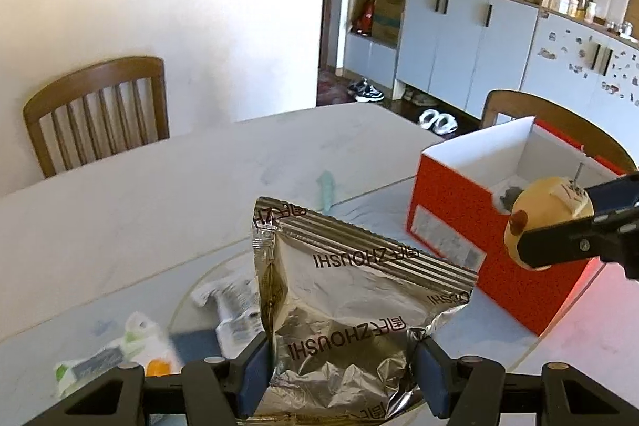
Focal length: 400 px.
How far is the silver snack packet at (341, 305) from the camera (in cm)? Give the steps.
Actual span: about 7.2 cm
Edges: (301, 416), (369, 232)
Span in the image = sqrt((369 - 301)^2 + (416 - 232)^2) = 196 px
Distance = focal length * actual span / span in the image = 400 * 7.2 / 196 = 14.7 cm
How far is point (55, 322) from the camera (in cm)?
31.4
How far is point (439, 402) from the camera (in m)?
0.099
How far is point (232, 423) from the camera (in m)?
0.071
